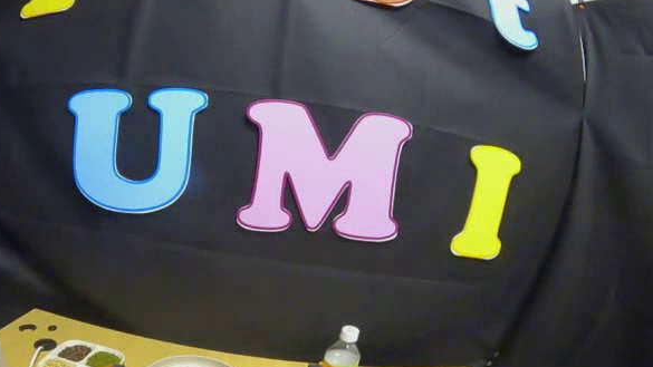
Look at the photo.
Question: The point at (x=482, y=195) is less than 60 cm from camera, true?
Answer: no

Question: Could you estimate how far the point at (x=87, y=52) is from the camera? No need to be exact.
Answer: 69 cm

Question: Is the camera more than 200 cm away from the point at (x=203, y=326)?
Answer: no

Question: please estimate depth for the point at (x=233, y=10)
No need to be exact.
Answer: 73 cm

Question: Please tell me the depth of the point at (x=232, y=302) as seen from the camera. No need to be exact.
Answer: 77 cm

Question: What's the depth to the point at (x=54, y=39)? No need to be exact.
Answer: 67 cm

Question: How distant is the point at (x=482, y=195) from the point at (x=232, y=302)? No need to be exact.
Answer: 66 cm

